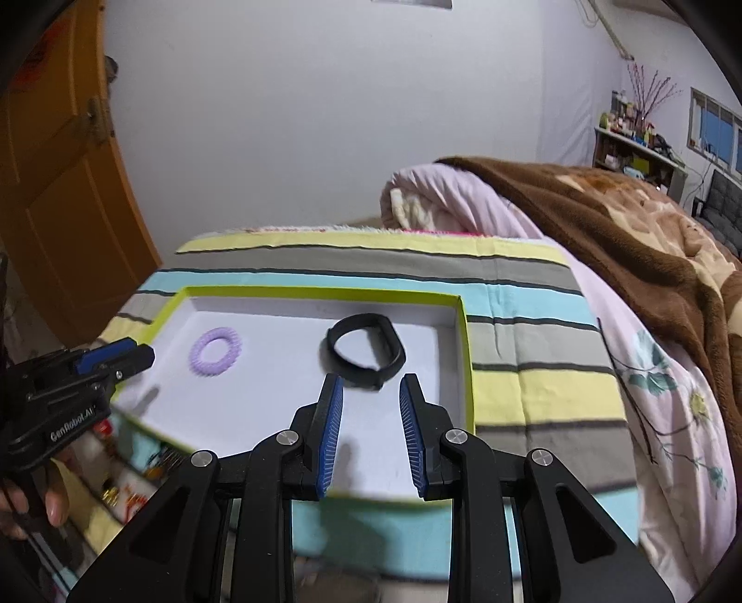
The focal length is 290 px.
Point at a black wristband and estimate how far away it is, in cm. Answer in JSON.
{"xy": [359, 375], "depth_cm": 19.0}
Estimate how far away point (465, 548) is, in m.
0.040
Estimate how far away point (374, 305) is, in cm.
23.3
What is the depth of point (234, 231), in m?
0.416
